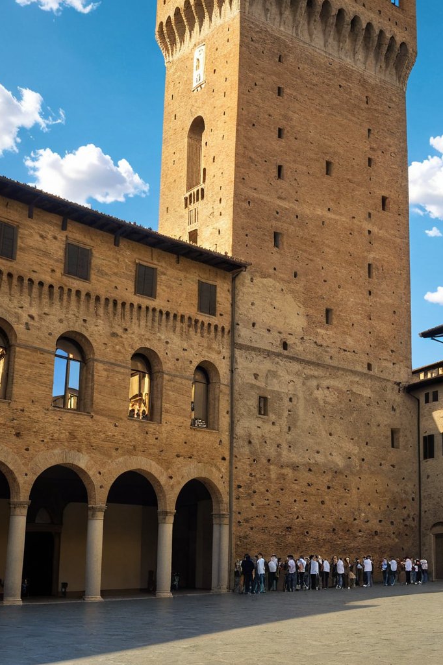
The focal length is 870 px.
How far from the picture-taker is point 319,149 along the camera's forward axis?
36148mm

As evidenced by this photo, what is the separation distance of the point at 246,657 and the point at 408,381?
87.6 ft

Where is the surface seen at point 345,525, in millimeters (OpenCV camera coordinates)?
(4791, 7451, 33617)

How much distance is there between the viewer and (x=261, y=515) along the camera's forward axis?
3052cm

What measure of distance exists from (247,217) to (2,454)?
14025 mm

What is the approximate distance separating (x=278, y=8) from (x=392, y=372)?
16.1 metres

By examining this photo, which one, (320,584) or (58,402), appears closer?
(58,402)

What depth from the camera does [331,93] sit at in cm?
3732

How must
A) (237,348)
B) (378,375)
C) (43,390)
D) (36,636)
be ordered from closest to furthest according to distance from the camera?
(36,636)
(43,390)
(237,348)
(378,375)

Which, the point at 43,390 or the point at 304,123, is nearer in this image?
the point at 43,390

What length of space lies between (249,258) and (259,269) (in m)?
0.58

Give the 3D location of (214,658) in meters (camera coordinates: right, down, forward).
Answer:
(-0.09, 4.41, 11.99)

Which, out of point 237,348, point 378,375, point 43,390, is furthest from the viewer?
point 378,375

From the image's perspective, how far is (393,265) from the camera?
37.8m

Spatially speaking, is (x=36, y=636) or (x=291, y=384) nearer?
(x=36, y=636)

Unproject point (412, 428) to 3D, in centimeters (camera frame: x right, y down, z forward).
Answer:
(828, 414, 3732)

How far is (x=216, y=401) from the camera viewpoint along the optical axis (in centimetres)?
2960

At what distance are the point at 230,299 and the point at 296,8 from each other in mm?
13900

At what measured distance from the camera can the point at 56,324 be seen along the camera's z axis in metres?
25.3

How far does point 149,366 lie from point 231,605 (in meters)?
8.60

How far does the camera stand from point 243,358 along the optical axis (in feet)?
102

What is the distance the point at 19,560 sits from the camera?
23.7 m

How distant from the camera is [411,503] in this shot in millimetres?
36503
